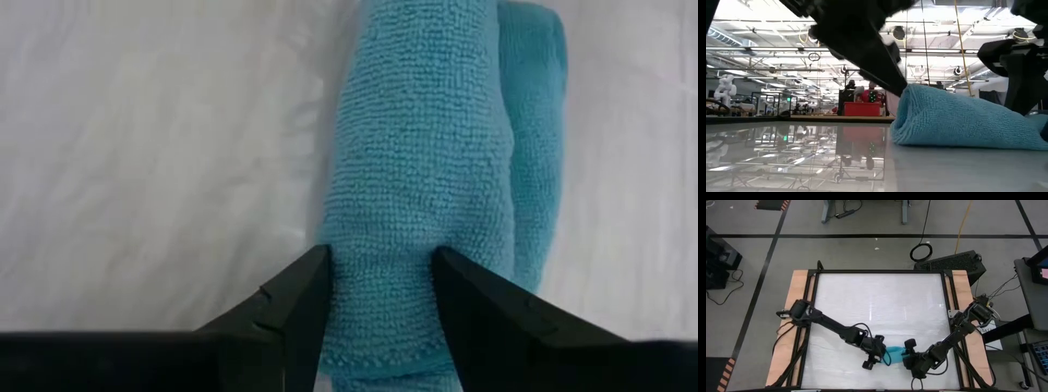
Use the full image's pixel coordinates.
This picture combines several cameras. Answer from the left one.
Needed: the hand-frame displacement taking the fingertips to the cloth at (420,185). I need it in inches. 0.3 to the right, then 1.0 up, then 0.3 back
